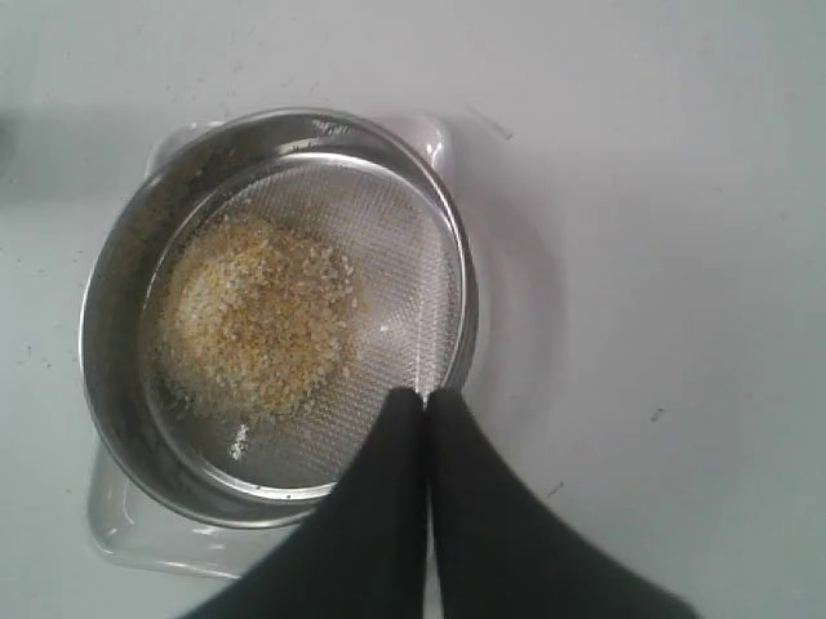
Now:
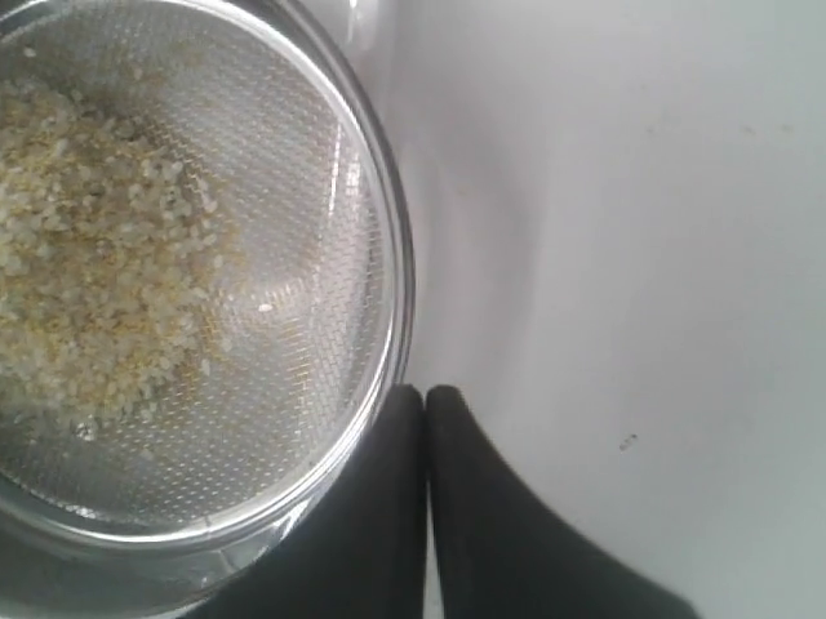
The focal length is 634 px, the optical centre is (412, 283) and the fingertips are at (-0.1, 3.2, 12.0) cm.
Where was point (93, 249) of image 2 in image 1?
[281, 295]
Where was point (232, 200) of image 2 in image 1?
[362, 273]
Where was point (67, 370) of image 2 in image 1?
[260, 377]
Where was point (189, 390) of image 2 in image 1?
[335, 389]
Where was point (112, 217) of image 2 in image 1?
[293, 278]
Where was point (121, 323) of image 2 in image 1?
[295, 343]
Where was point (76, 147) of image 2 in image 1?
[273, 243]
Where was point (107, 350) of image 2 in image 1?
[286, 361]
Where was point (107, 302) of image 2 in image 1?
[288, 328]
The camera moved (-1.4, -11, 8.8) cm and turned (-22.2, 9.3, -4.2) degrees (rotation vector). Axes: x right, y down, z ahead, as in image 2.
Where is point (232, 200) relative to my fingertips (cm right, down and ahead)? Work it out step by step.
In image 1: (362, 273)
Lens distortion: small
Corrected for the turn = (362, 273) rotated by (22.2, -9.3, 4.2) degrees = (256, 0)
Shift in y = 0 - 200 = -200 px
Pixels from centre = 0 - 283 = -283 px
Depth = (focal length · move down - pixels from centre · move ahead) / shift = (634 · (-11) - (-283) · 8.8) / (-200) = (-6974 - (-2490.4)) / (-200) = -4483.6 / (-200) = 22.4 cm
Right of the camera = (x - centre x) · depth / focal length = (232 - 412) · 22.4 / 634 = -6.4 cm
Down from the camera = (y - centre y) · depth / focal length = (200 - 283) · 22.4 / 634 = -2.9 cm
Offset = (right, down, depth) - fingertips = (-6.4, -2.9, 22.4) - (-0.1, 3.2, 12.0) = (-6.3, -6.1, 10.4) cm
Is that point where the fingertips would close? no
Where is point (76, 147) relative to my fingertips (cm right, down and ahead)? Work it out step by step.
In image 1: (273, 243)
Lens distortion: small
Corrected for the turn = (273, 243) rotated by (22.2, -9.3, 4.2) degrees = (149, -51)
Shift in y = -51 - 147 = -198 px
Pixels from centre = -51 - 283 = -334 px
Depth = (focal length · move down - pixels from centre · move ahead) / shift = (634 · (-11) - (-334) · 8.8) / (-198) = (-6974 - (-2939.2)) / (-198) = -4034.8 / (-198) = 20.4 cm
Right of the camera = (x - centre x) · depth / focal length = (76 - 412) · 20.4 / 634 = -10.8 cm
Down from the camera = (y - centre y) · depth / focal length = (147 - 283) · 20.4 / 634 = -4.4 cm
Offset = (right, down, depth) - fingertips = (-10.8, -4.4, 20.4) - (-0.1, 3.2, 12.0) = (-10.7, -7.6, 8.4) cm
Is that point where the fingertips would close? no
